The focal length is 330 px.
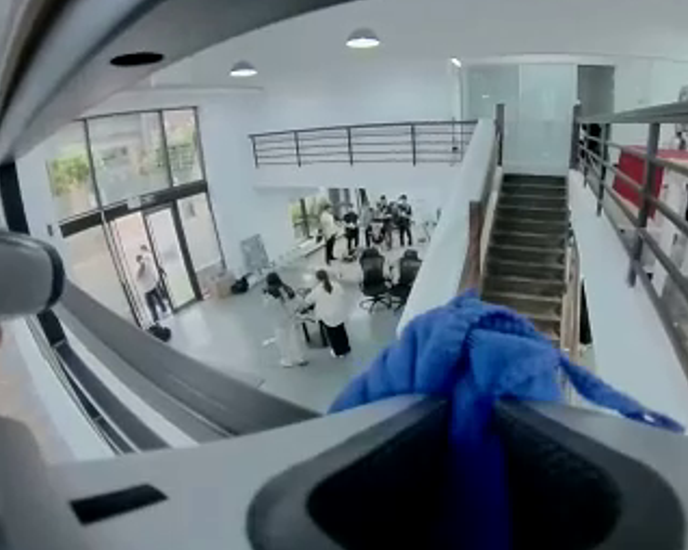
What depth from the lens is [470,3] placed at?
4.187m

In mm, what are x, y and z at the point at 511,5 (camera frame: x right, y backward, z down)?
(2439, -3847, -4547)

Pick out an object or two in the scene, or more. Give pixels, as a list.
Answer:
- blue cloth [466,362]

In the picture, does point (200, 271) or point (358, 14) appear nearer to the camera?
point (358, 14)

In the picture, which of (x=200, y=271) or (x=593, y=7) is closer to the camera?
(x=593, y=7)

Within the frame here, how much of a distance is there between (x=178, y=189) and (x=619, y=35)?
9397 mm

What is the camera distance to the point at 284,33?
20.508 ft

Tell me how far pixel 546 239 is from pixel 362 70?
525.4 centimetres

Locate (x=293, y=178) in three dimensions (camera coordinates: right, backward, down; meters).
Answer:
(-1.316, -8.165, -2.323)

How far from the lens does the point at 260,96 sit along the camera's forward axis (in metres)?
8.061

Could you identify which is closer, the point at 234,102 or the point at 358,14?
the point at 358,14

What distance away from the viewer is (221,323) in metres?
7.345

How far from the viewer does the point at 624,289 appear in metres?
1.239

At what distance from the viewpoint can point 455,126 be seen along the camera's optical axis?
574.0cm

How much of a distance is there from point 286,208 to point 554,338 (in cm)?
832.5

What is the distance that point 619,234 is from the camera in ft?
5.061

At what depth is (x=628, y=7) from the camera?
2.729 m

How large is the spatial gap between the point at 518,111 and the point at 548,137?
0.935 m
